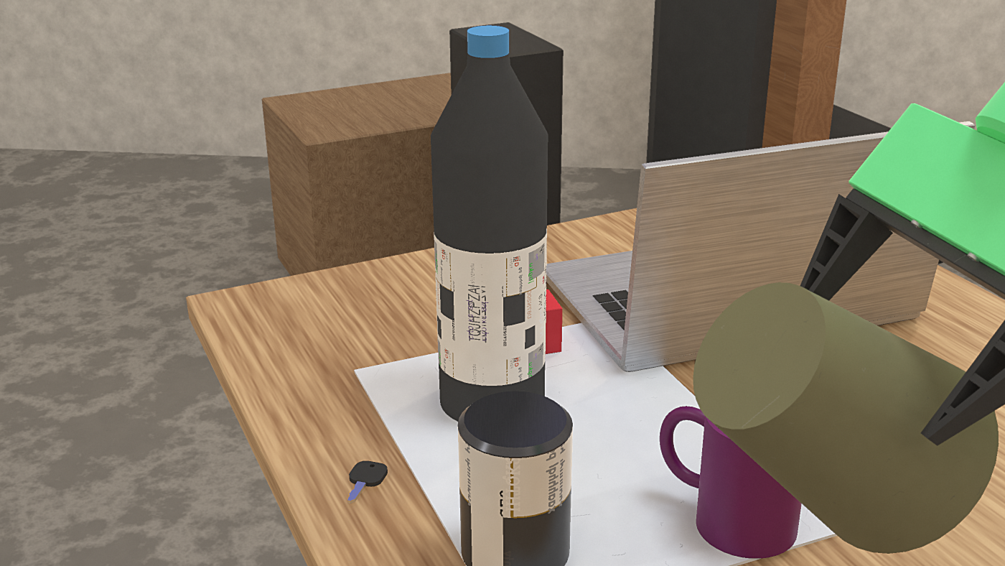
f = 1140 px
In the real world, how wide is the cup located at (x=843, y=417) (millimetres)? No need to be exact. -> 77 millimetres
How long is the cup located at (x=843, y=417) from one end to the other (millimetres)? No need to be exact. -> 124 millimetres
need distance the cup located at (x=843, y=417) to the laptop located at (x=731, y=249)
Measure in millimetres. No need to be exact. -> 548 millimetres
